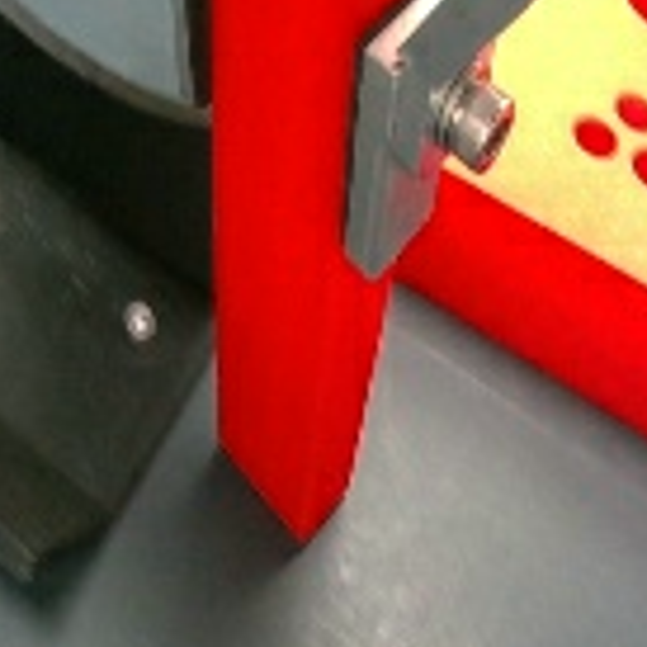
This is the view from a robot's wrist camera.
Operator: 40 cm — is point <87, 304> closer than that to the camera? (Y/N)
Robot: Y
Operator: So how far away from us is point <554, 191> in this picture?
Robot: 23.8 cm from the camera.
Operator: How far is point <403, 186> from where the picture was taken?
Robot: Point <403, 186> sits about 13.7 cm away.
Operator: Tell me if point <616, 314> is farther away than point <644, 54>. (Y/N)
Robot: N
